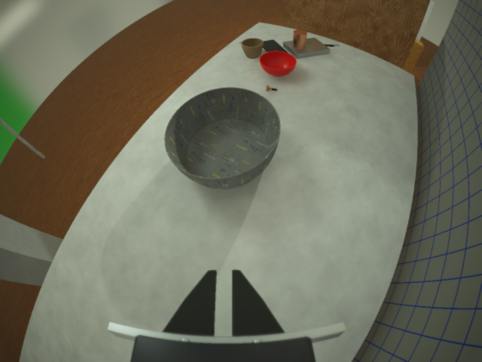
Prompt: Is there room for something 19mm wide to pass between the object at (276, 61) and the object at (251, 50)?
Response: Yes.

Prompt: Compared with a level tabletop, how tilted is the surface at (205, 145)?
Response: 0 degrees.

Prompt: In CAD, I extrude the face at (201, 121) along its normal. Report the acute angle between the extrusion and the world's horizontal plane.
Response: 21 degrees.

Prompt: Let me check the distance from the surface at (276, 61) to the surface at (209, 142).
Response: 387mm.

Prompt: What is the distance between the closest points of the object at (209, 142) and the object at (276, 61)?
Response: 172mm.

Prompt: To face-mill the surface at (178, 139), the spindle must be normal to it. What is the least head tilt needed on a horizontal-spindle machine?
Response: 13 degrees.

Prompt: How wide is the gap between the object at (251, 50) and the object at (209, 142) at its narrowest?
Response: 279mm.

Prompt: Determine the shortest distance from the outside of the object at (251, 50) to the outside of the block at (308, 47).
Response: 101mm.

